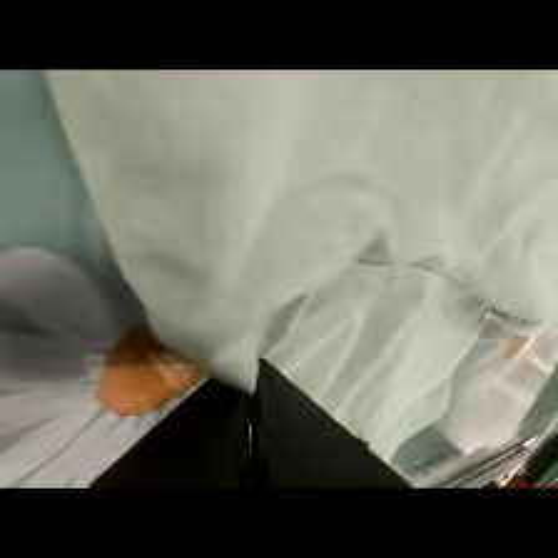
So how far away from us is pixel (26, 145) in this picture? Roughly 3.8 inches from the viewpoint.
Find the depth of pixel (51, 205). Depth: 4.1 inches.
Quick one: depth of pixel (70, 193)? 4.2 inches.
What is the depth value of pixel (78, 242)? That's 4.4 inches.
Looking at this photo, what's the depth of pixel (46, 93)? Looks like 3.7 inches.
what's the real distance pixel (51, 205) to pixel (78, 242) 0.4 inches
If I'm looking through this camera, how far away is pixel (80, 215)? About 4.3 inches.
